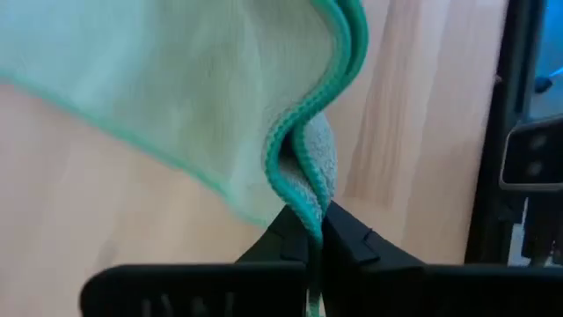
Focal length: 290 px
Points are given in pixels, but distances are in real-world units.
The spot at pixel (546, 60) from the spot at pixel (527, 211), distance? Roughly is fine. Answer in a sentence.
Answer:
The spot at pixel (546, 60) and the spot at pixel (527, 211) are 0.13 m apart.
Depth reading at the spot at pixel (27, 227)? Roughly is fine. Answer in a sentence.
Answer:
The spot at pixel (27, 227) appears at a camera distance of 0.18 m.
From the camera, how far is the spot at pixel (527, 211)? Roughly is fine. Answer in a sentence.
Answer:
From where the picture was taken, the spot at pixel (527, 211) is about 0.18 m away.
